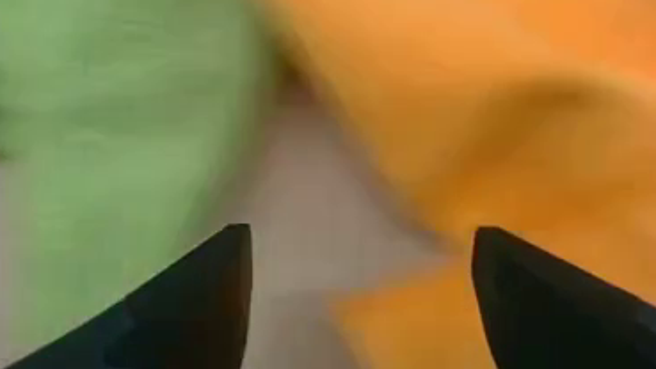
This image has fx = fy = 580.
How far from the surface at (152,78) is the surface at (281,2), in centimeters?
around 5 cm
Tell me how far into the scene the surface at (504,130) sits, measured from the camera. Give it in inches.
around 6 in
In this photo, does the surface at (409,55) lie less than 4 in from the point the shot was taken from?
no
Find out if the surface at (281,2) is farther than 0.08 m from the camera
yes
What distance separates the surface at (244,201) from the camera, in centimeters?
around 19 cm
